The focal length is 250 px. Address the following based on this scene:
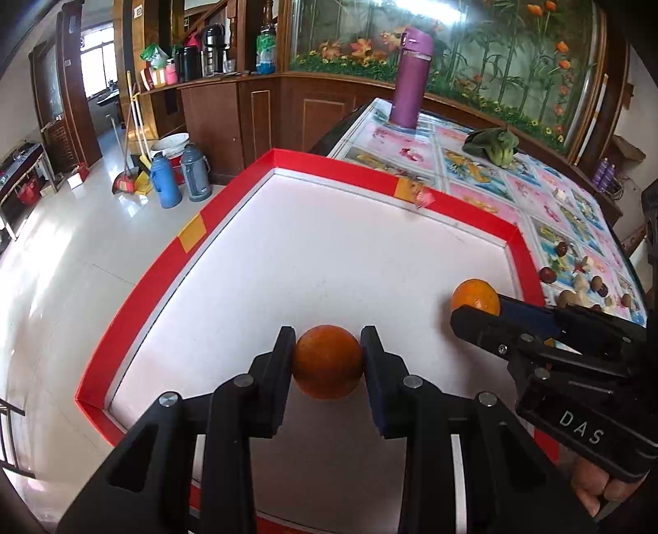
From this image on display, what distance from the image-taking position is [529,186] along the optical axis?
0.371m

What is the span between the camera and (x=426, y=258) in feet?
0.626

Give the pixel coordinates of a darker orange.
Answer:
(328, 366)

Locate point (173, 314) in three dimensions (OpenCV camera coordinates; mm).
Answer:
(-97, 27, 138)

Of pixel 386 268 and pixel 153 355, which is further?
pixel 386 268

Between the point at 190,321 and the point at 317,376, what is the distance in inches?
3.55

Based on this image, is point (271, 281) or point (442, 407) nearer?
point (442, 407)

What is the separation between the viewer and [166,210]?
1.353 metres

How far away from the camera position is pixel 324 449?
0.101 meters

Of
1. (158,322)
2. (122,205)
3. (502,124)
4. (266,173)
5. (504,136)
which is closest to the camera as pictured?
(158,322)

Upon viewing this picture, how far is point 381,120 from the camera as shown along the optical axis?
44.5cm

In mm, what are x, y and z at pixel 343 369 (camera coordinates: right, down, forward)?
(7, 40, 99)

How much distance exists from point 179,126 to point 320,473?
7.192ft

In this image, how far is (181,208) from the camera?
1.373 metres

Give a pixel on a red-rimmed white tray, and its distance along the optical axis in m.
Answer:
[467, 208], 0.209 m

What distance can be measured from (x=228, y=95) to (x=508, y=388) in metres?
1.511

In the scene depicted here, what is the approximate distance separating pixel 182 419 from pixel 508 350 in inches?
5.27

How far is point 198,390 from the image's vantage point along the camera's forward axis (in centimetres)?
11.3

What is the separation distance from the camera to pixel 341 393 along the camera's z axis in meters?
0.102
